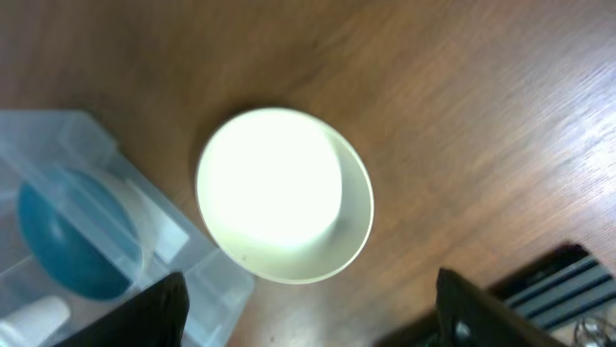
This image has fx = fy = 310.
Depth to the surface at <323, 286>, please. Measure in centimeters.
approx. 42.4 cm
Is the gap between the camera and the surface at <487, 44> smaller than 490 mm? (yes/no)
yes
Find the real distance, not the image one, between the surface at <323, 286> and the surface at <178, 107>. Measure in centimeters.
approx. 30.4 cm
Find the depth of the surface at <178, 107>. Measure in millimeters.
approx. 398 mm
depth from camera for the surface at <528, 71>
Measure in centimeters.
approx. 29.2 cm
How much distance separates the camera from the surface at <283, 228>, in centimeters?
approx. 41.3 cm
